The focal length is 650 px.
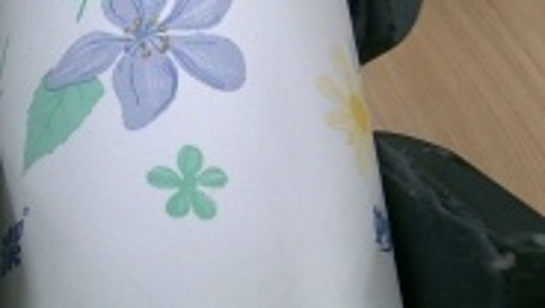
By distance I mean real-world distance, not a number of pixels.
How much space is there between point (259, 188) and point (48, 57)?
0.108 ft

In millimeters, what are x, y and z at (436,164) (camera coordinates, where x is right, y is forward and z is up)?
(21, 92, -1)

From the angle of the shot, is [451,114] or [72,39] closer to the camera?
[72,39]

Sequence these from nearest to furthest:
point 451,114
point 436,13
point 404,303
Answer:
1. point 404,303
2. point 451,114
3. point 436,13

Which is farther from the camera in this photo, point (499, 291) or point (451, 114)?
point (451, 114)

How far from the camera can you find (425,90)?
0.35 m

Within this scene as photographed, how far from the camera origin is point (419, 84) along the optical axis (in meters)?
0.35

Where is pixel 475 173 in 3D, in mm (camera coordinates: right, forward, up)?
(25, 90, -2)

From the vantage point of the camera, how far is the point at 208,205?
7.3 centimetres

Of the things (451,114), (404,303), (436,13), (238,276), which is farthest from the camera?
(436,13)

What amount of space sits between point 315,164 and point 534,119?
10.85 inches

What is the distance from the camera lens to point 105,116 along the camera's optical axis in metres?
0.08

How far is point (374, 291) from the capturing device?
0.264 ft

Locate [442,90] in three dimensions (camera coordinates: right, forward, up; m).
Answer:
(0.082, 0.347, 0.032)

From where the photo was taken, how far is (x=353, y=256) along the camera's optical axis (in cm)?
8.0

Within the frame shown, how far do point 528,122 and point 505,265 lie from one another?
27.6cm

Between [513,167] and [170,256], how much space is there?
26.6cm

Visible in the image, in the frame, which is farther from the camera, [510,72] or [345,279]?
[510,72]

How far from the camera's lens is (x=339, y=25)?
96 mm

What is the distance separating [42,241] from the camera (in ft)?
0.24

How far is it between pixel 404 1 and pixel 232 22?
60 mm

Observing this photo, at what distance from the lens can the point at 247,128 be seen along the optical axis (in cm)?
7.8
